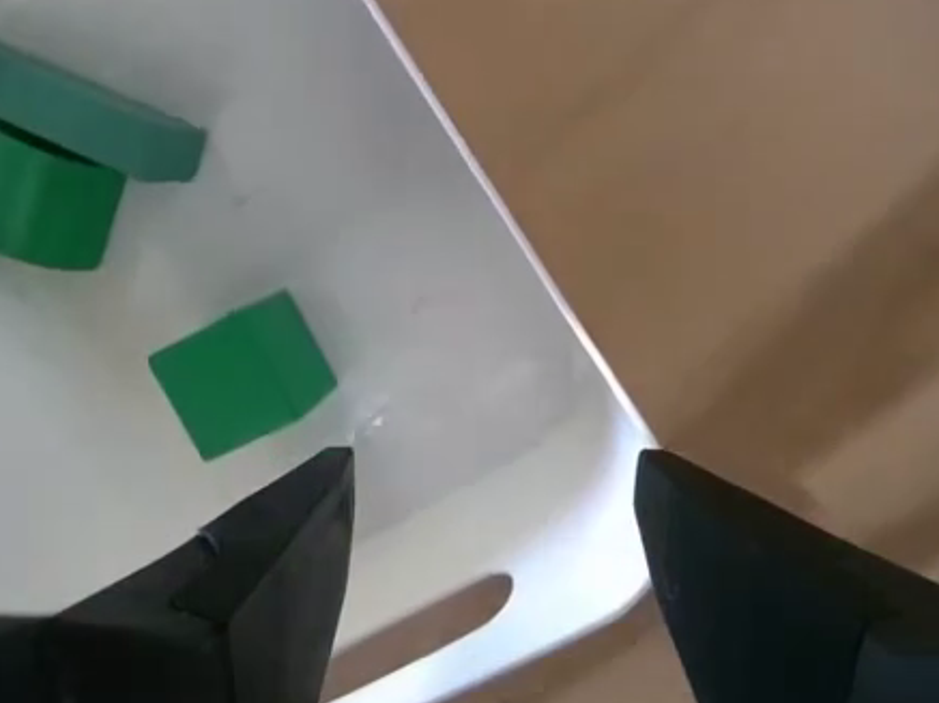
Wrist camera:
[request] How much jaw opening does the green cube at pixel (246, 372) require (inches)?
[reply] Somewhere near 1.6 in.
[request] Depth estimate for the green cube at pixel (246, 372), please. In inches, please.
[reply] The green cube at pixel (246, 372) sits about 7.2 in away.
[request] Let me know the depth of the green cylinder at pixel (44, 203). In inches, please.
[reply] That's 7.1 in.
